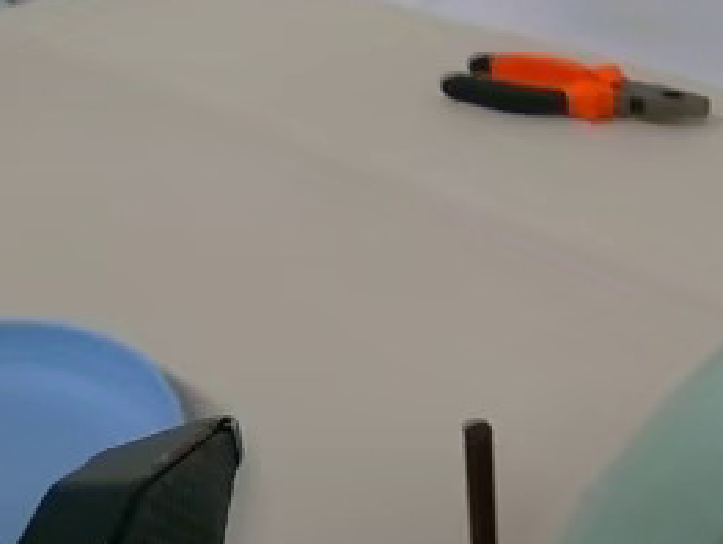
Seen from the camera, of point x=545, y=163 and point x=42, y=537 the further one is point x=545, y=163.
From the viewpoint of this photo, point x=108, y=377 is 42.8 cm away.
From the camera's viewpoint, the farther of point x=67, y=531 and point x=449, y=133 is point x=449, y=133.
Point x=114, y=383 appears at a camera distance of 42.6 cm.
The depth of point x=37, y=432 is 41.1 cm.
